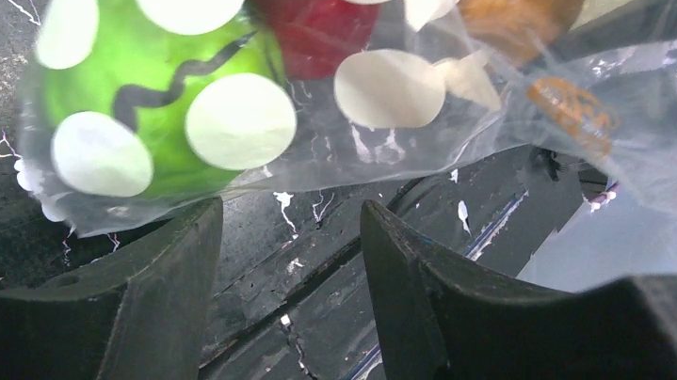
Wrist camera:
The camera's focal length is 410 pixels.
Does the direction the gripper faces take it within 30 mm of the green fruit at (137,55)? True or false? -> False.
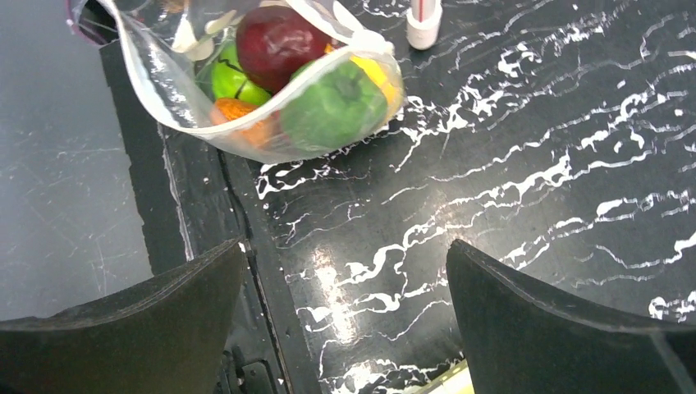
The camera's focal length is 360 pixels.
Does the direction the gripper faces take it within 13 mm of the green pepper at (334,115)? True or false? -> False.
